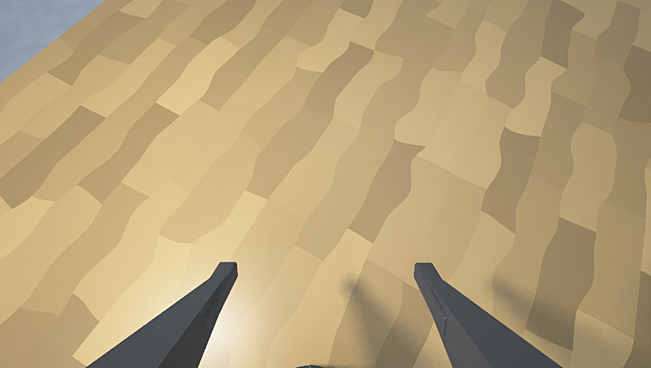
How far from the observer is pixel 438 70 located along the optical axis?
1.335ft

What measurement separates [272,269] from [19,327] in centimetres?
22.1

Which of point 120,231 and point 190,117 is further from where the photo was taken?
point 190,117

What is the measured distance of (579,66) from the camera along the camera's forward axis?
0.41 metres

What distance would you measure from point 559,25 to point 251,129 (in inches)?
17.67

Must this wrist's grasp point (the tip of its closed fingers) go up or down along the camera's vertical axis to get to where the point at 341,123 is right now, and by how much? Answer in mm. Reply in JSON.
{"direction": "up", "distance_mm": 116}

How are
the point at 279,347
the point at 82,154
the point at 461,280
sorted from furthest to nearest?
the point at 82,154
the point at 461,280
the point at 279,347

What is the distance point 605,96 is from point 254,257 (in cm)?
46.0

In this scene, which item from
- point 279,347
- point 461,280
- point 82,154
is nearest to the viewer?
point 279,347

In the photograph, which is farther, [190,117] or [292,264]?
[190,117]

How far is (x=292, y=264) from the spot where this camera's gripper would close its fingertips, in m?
0.14

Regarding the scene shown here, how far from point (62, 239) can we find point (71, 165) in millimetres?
82

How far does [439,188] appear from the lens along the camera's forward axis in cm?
33.8

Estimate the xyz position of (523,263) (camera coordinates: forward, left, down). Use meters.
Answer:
(0.306, -0.191, 0.076)

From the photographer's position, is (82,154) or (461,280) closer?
(461,280)

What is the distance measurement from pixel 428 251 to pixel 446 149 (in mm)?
121

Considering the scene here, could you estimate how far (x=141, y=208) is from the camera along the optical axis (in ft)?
1.06

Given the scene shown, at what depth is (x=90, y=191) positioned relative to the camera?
0.33m

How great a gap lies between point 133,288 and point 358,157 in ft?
0.83

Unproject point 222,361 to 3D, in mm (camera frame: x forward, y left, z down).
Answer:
(268, 87, 149)

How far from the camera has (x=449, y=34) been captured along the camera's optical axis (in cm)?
43.5

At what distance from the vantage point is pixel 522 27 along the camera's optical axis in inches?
17.39

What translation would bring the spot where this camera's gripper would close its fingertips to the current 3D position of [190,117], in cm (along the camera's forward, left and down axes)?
(20.4, 15.8, -12.2)

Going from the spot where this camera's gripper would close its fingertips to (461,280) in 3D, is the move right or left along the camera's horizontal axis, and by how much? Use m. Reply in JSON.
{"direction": "right", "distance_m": 0.128}

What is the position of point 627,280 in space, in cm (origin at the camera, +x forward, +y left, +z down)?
(30.1, -28.5, 9.1)

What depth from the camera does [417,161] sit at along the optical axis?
351 millimetres

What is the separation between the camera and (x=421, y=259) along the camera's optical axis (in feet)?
1.00
